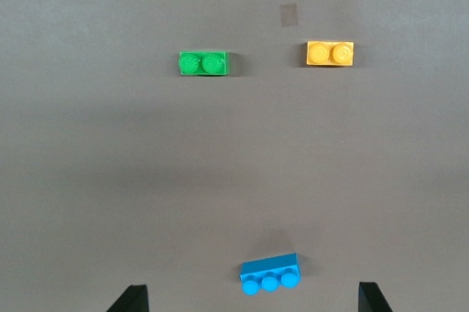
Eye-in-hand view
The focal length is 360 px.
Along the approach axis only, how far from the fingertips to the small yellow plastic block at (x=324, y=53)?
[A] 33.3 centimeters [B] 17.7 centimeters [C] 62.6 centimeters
A

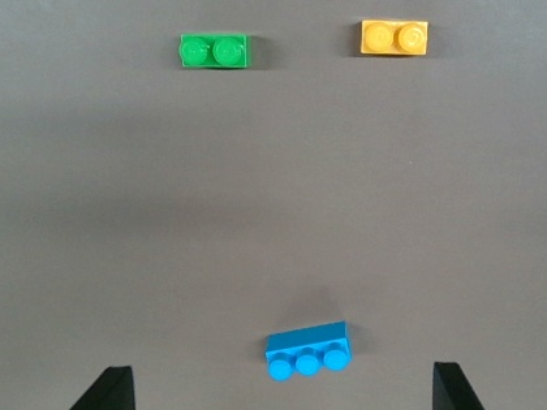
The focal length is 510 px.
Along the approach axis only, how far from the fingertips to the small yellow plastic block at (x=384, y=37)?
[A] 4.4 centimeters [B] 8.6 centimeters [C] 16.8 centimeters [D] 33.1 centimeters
D

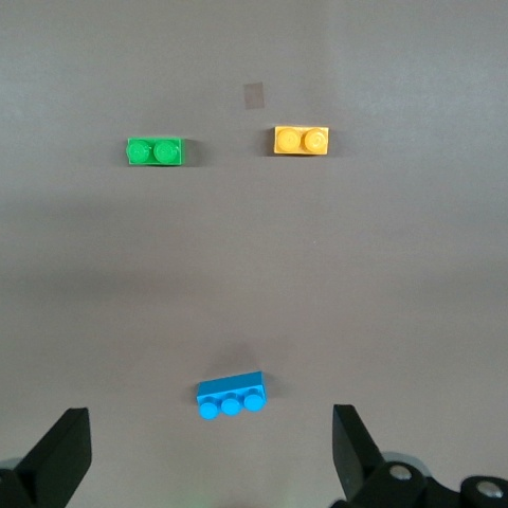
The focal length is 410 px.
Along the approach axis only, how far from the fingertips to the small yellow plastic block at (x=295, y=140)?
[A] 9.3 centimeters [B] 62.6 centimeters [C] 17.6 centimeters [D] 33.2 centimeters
D

